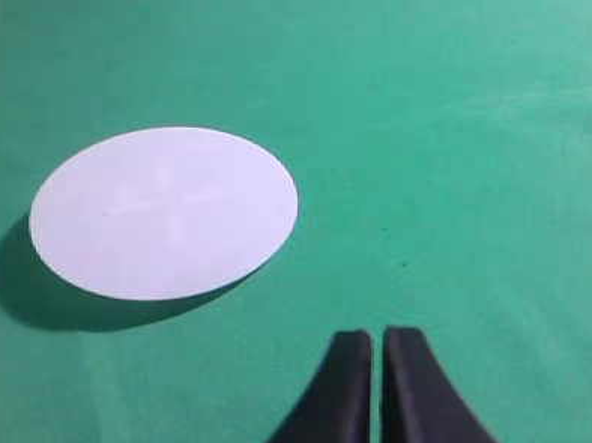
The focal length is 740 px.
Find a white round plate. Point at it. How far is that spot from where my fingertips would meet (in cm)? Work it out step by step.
Where the fingertips would meet: pixel (380, 386), depth ≈ 12.0 cm
White round plate: pixel (158, 215), depth ≈ 34.0 cm
Forward = object depth − fingertip depth = 34.0 − 12.0 = 22.0 cm
Right of the fingertips ≈ -9.8 cm
Down from the fingertips ≈ -2.1 cm
Distance = √(forward² + right² + down²) = √(22.0² + (-9.8)² + (-2.1)²) = 24.2 cm
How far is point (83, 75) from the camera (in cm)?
46.5
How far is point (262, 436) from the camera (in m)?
0.257
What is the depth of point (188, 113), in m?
0.423
